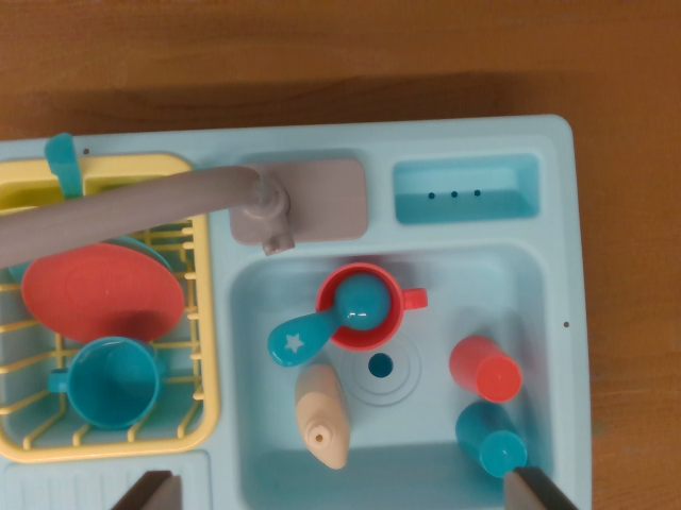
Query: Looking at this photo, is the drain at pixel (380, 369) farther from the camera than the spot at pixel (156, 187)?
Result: yes
